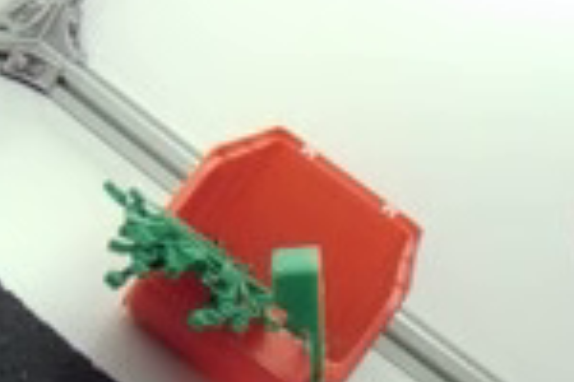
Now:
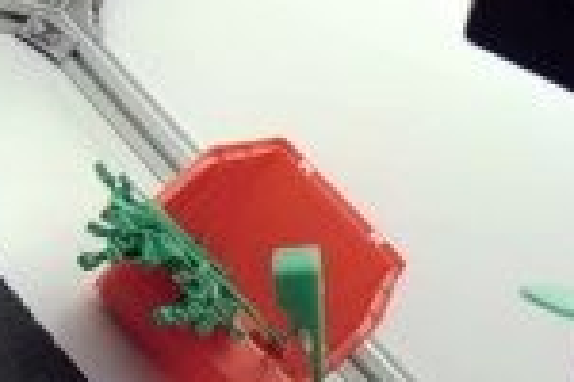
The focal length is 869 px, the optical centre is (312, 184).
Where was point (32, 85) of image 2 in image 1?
[25, 119]
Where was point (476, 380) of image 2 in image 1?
[511, 332]
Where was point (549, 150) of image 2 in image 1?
[543, 95]
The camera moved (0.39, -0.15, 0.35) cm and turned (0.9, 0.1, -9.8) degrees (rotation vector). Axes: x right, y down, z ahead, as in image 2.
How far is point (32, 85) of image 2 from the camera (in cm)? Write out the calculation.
Match in image 1: (25, 119)
Lens distortion: too large to triangulate
Depth by eye ~ 72.4 cm
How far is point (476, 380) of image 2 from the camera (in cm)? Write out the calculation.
Match in image 1: (511, 332)
Lens distortion: too large to triangulate
Depth by eye ~ 78.0 cm
